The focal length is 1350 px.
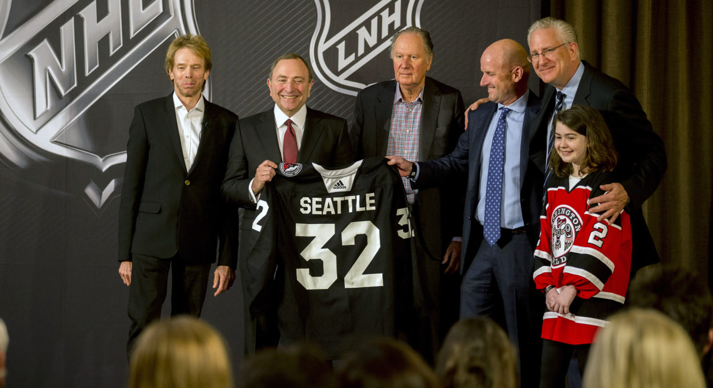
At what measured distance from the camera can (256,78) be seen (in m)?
8.47

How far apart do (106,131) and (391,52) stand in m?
2.16

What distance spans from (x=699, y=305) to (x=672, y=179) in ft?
15.3

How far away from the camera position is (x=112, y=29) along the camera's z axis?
336 inches

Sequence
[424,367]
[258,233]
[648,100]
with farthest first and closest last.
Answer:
[648,100], [258,233], [424,367]

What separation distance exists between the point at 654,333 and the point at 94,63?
6.49m

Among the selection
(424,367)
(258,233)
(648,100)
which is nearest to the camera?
(424,367)

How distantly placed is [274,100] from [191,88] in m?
0.45

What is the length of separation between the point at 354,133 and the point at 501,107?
1101 millimetres

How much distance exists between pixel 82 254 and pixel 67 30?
1430 mm

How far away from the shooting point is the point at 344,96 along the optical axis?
8445mm

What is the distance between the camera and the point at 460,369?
125 inches

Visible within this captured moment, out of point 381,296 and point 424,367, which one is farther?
point 381,296

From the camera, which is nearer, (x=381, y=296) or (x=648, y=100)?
(x=381, y=296)

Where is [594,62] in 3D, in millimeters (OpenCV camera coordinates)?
(1432, -788, 8094)

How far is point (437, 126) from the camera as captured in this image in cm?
725

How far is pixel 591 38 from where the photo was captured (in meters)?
8.02

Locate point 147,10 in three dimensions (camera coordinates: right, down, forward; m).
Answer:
(-1.32, -1.17, 8.55)

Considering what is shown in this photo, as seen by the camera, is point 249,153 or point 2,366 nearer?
point 2,366

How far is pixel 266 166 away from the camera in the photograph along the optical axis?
251 inches

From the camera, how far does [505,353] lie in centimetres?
320

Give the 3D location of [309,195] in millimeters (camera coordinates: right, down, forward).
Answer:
(-222, 7, 6418)

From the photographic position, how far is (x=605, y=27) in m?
8.02
